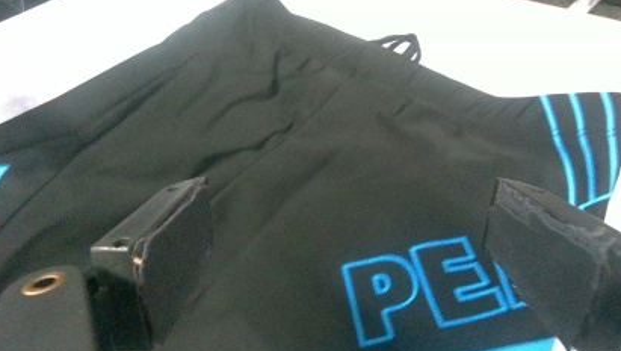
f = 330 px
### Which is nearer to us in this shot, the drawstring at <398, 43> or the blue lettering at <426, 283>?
The blue lettering.

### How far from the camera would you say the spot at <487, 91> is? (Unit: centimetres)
22.7 centimetres.

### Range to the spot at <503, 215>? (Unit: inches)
3.3 inches.

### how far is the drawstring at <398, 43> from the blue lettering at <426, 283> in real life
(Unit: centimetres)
17.9 centimetres.

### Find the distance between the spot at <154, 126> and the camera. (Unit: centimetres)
24.0 centimetres.

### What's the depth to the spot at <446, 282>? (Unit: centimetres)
14.9 centimetres.

